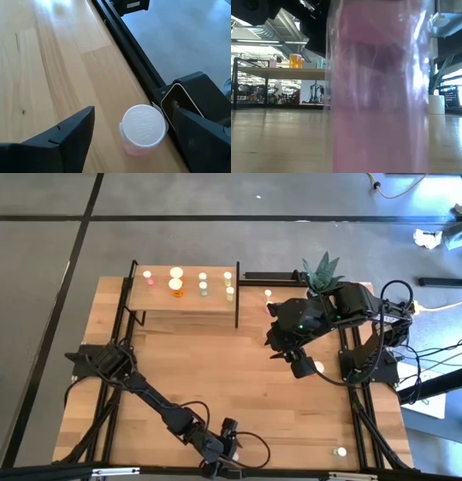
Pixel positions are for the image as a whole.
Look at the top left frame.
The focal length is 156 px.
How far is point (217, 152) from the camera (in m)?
0.064
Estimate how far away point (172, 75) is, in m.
1.164
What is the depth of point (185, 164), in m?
0.141
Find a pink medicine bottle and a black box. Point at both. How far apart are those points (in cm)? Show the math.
Pink medicine bottle: pixel (143, 129), depth ≈ 9.1 cm
Black box: pixel (196, 96), depth ≈ 11.2 cm
Difference in the image plane ≈ 4.5 cm
Depth difference = 11.2 − 9.1 = 2.1 cm
Distance = √(difference in the image plane² + depth difference²) = √(4.5² + 2.1²) = 5.0 cm
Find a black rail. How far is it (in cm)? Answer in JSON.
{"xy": [128, 48], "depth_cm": 21.0}
